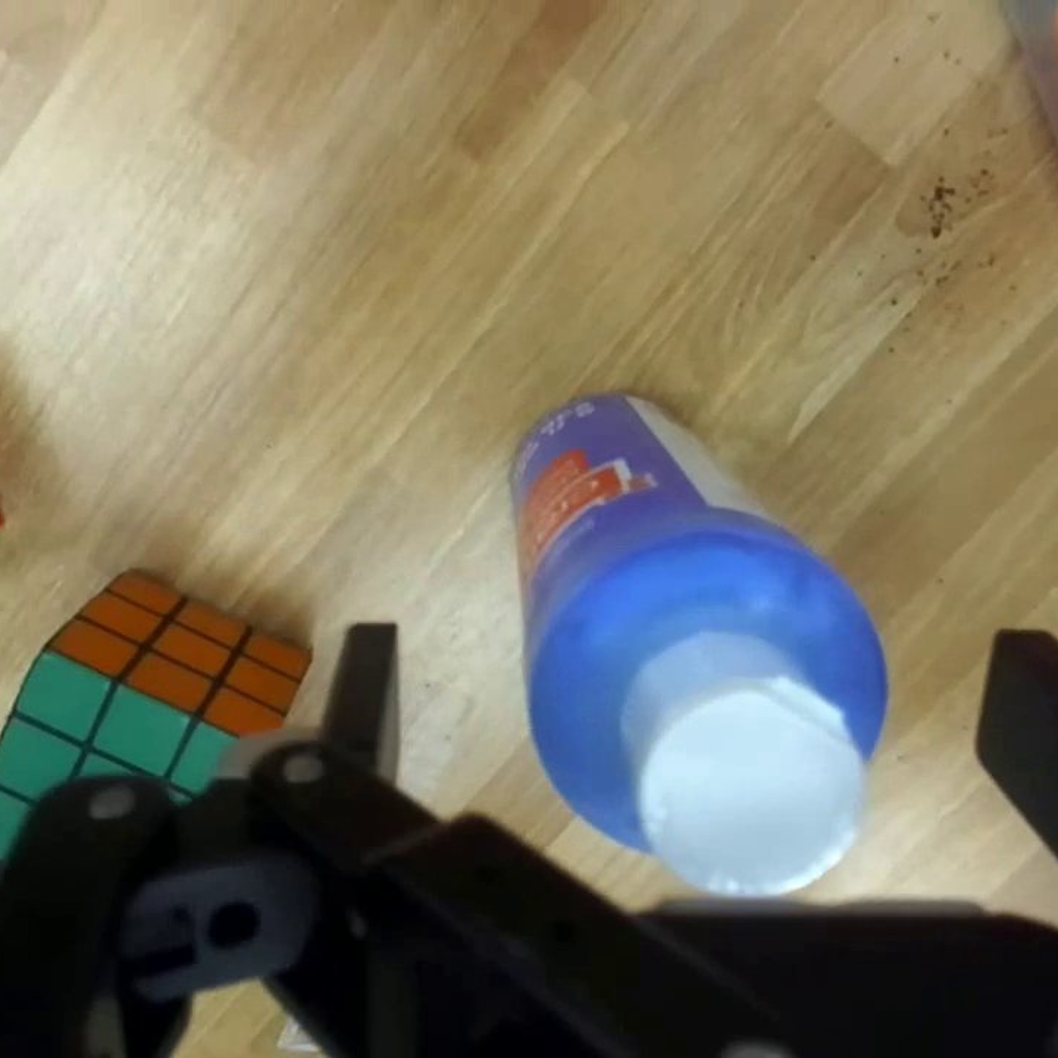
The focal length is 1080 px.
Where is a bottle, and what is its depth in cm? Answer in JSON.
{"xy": [704, 601], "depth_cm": 13.6}
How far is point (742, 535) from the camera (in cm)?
14.2
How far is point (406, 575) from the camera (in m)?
0.28
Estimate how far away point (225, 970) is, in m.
0.11
